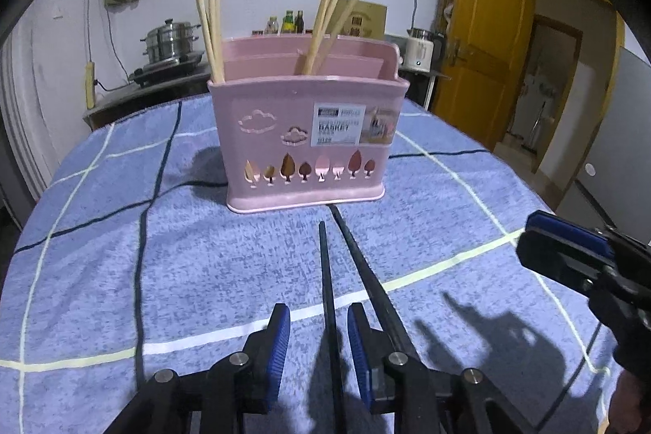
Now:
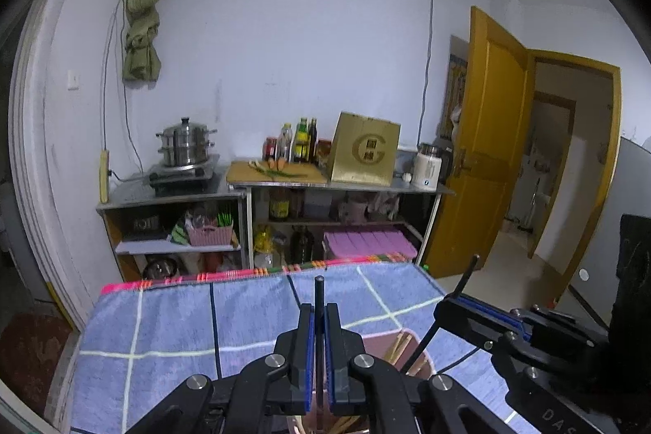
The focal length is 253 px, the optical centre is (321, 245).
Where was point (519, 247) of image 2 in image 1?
[523, 163]
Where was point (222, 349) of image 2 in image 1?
[177, 135]
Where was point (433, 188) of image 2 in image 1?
[426, 69]
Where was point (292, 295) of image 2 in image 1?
hidden
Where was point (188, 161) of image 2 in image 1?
[173, 54]
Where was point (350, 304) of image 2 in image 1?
hidden
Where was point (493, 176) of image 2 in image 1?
[492, 74]
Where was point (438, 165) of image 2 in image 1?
[430, 48]
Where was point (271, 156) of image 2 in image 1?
hidden
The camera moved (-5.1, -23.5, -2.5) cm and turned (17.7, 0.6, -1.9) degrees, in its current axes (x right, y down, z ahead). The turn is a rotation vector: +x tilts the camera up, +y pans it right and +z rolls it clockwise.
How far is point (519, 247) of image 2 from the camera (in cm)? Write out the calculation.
Same point in image 1: (523, 163)
Lens distortion: too large to triangulate
Estimated depth ≈ 248.1 cm
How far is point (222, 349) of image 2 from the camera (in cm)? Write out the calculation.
Same point in image 1: (177, 135)
Lens distortion: too large to triangulate
Estimated depth ≈ 36.1 cm
